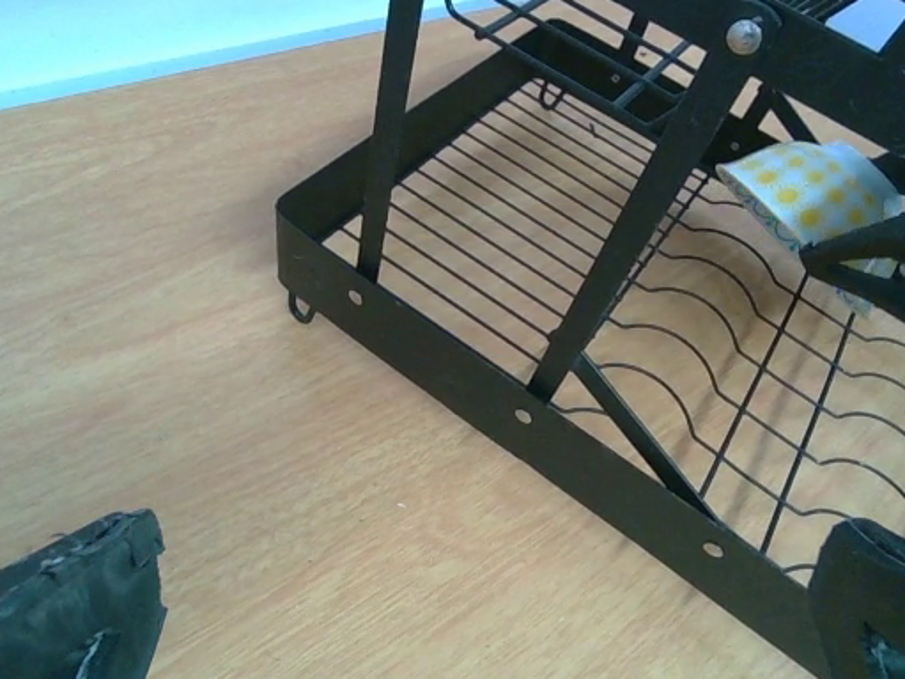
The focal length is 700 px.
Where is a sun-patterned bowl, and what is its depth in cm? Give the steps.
Pixel: (810, 192)
Endpoints: (749, 212), (873, 165)
Apparent span = sqrt((873 - 749)^2 + (212 - 165)^2) = 133 px
Actual span: about 6.7 cm
Depth = focal length * actual span / apparent span = 700 * 6.7 / 133 = 35.3 cm
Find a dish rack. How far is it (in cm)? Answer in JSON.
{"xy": [530, 240], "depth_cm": 44.6}
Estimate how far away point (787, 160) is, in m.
0.368
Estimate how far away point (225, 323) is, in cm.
36.5
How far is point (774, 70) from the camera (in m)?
0.179
